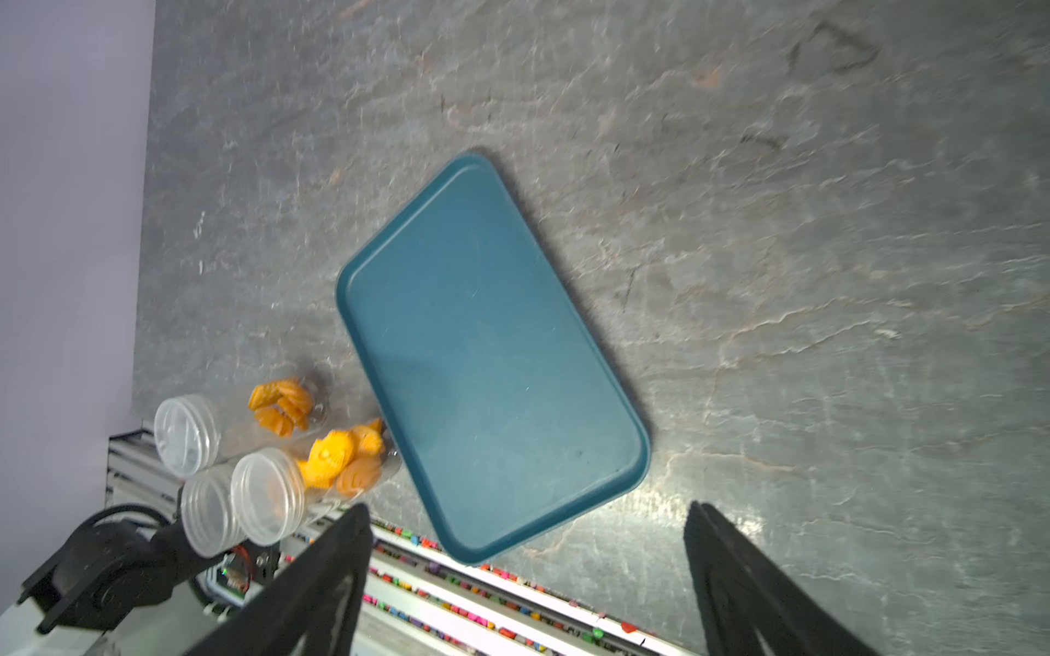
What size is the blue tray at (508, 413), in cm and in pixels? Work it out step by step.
Physical span ≈ 31.5 cm
Edge pixels: (406, 206), (560, 523)
Span in the image = sqrt((560 - 406)^2 + (523 - 206)^2) = 352 px
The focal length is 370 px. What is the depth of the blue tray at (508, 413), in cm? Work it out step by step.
Depth = focal length * physical span / span in the image = 370 * 31.5 / 352 = 33.1 cm
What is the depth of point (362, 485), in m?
0.344
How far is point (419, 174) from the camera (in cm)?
37.4
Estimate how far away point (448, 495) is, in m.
0.359
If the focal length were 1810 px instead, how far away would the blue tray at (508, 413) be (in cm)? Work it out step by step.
Depth = focal length * physical span / span in the image = 1810 * 31.5 / 352 = 162.0 cm
